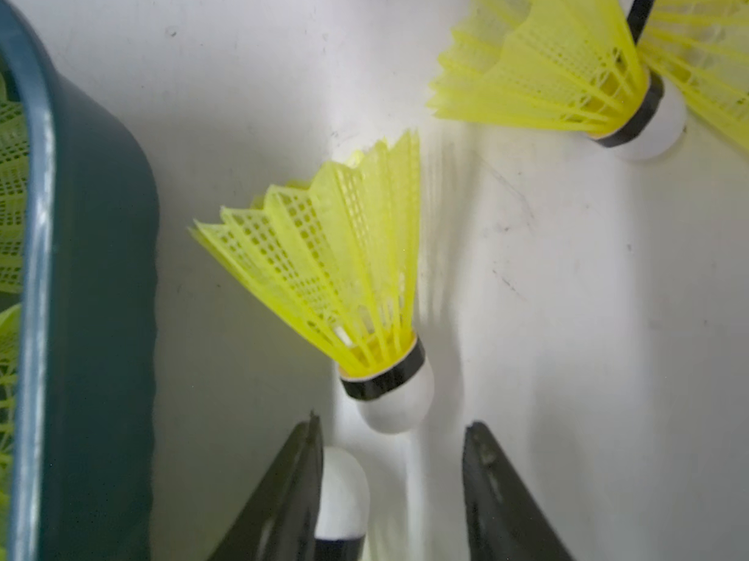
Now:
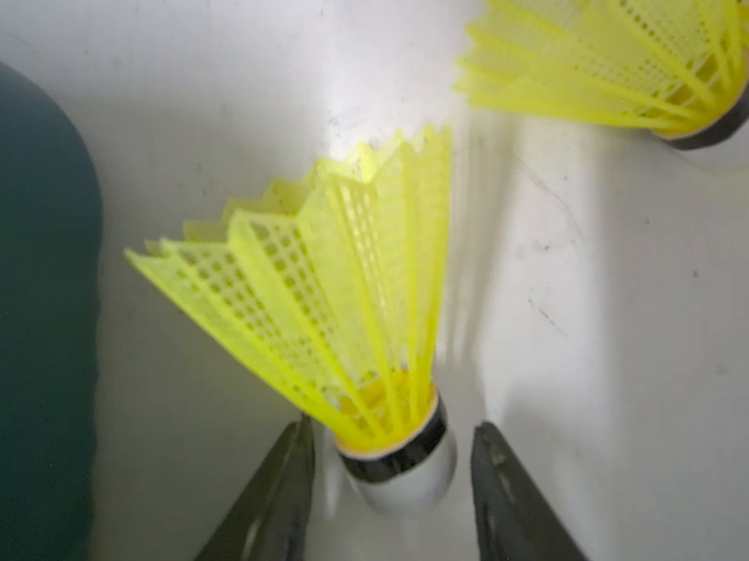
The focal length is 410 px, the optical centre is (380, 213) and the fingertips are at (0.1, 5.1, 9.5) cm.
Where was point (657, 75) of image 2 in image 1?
[568, 90]
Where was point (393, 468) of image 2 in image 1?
[382, 388]
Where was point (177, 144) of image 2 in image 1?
[213, 155]
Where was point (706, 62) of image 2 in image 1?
[607, 80]
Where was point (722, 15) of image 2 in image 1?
[614, 45]
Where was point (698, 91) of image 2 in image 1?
[606, 101]
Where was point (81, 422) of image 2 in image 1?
[145, 368]
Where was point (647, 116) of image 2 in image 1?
[573, 121]
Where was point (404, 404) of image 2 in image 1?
[390, 338]
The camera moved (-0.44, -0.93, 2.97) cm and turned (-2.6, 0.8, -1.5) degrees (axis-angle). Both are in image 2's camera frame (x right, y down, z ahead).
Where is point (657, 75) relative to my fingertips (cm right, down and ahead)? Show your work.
Match in image 1: (568, 90)
Lens distortion: small
Without the rotation = (568, 90) rotated by (2.6, -0.8, 1.5) degrees = (567, 75)
Disparity in x = 567 − 657 = -90 px
Pixels from centre = 567 − 380 = 187 px
Depth = (focal length × move right − pixels from centre × move ahead) / disparity = (410 × (-0.44) − 187 × 2.97) / (-90) = (-180.4 − 555.39) / (-90) = -735.79 / (-90) = 8.2 cm
Right of the camera ≈ 5.5 cm
Down from the camera ≈ -2.6 cm
Offset = (right, down, depth) − fingertips = (5.5, -2.6, 8.2) − (0.1, 5.1, 9.5) = (5.4, -7.7, -1.3) cm
Would closing now pinch that exact spot? no
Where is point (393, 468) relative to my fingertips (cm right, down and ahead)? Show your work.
Match in image 1: (382, 388)
Lens distortion: small
Without the rotation = (382, 388) rotated by (2.6, -0.8, 1.5) degrees = (372, 366)
Disparity in y = 366 − 468 = -102 px
Pixels from centre = 366 − 213 = 153 px
Depth = (focal length × move down − pixels from centre × move ahead) / disparity = (410 × (-0.93) − 153 × 2.97) / (-102) = (-381.3 − 454.41) / (-102) = -835.71 / (-102) = 8.2 cm
Right of the camera ≈ 0.2 cm
Down from the camera ≈ 4.8 cm
Offset = (right, down, depth) − fingertips = (0.2, 4.8, 8.2) − (0.1, 5.1, 9.5) = (0.1, -0.3, -1.3) cm
Would closing now pinch that exact spot? yes
